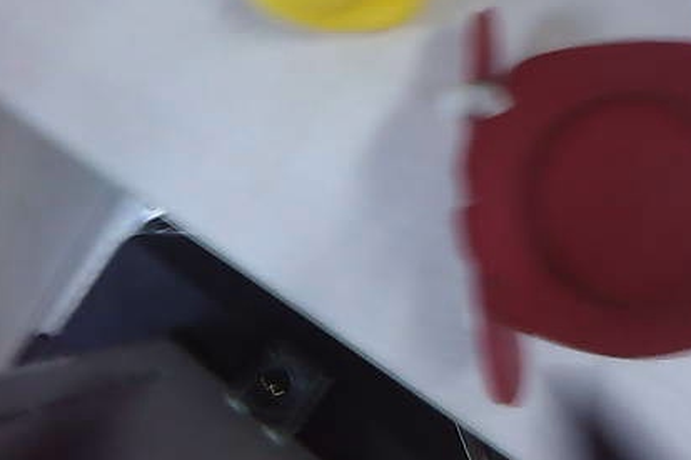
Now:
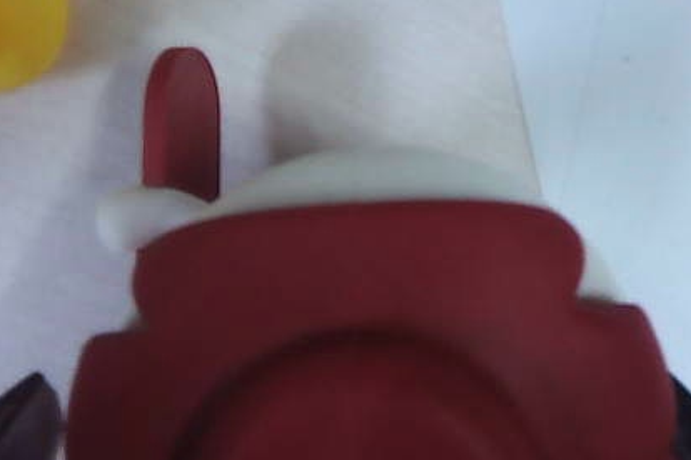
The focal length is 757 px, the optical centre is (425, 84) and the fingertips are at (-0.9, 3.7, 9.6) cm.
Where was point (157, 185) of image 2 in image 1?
[473, 81]
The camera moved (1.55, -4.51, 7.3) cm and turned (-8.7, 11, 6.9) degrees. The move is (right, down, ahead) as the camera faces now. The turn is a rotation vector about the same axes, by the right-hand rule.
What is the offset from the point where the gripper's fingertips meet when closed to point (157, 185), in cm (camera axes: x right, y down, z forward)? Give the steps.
Match in image 1: (473, 81)
Lens distortion: small
With the camera's turn undone = (473, 81) rotated by (8.7, -11, -6.9) degrees = (319, -32)
Parallax in y = -32 − 185 = -217 px
Pixels from centre = -32 − 84 = -116 px
Depth = (focal length × move down − pixels from centre × move ahead) / parallax = (757 × (-4.51) − (-116) × 7.3) / (-217) = (-3414.07 − (-846.8)) / (-217) = -2567.27 / (-217) = 11.8 cm
Right of the camera = (x − centre x) × depth / focal length = (157 − 425) × 11.8 / 757 = -4.2 cm
Down from the camera = (y − centre y) × depth / focal length = (185 − 84) × 11.8 / 757 = 1.6 cm
Offset = (right, down, depth) − fingertips = (-4.2, 1.6, 11.8) − (-0.9, 3.7, 9.6) = (-3.3, -2.1, 2.2) cm
Would closing now pinch that exact spot? no
